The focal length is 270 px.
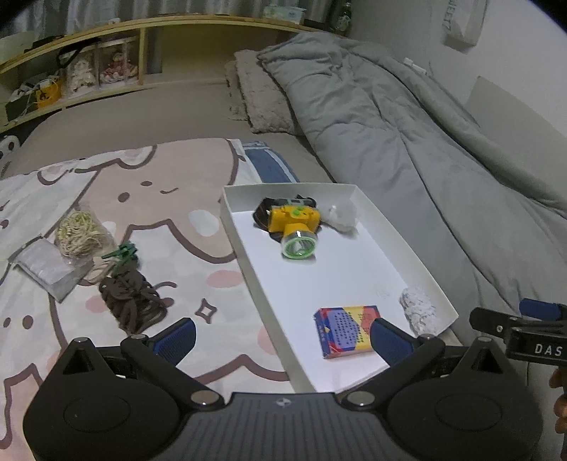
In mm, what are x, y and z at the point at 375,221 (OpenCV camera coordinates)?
(171, -69, 466)

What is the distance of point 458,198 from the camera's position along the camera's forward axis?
38.0 centimetres

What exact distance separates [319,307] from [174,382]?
0.29 metres

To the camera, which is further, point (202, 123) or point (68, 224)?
point (202, 123)

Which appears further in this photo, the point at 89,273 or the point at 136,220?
the point at 136,220

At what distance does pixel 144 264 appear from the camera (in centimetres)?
33.2

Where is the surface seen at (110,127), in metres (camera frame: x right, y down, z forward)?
(-0.491, -0.374, 0.563)

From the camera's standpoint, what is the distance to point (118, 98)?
68.9 cm

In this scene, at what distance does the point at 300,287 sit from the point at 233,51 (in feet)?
3.99

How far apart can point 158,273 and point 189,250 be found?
0.188 ft

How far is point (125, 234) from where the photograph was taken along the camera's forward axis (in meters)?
0.35

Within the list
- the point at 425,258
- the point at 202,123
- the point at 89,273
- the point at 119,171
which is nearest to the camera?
the point at 89,273

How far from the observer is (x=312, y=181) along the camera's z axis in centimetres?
56.8

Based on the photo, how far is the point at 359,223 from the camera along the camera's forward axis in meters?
0.49

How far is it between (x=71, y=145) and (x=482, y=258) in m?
0.94

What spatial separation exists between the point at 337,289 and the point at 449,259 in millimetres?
199

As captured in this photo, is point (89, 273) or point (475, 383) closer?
point (475, 383)

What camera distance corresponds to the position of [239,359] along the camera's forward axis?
0.28m

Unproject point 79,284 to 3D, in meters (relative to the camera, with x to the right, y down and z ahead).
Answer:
(-0.280, 0.035, 0.284)

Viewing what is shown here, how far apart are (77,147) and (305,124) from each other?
60.0 cm

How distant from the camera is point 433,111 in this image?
0.57 metres

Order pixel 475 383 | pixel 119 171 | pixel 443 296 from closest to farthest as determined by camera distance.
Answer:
pixel 475 383, pixel 443 296, pixel 119 171

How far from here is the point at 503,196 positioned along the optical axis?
0.39 meters
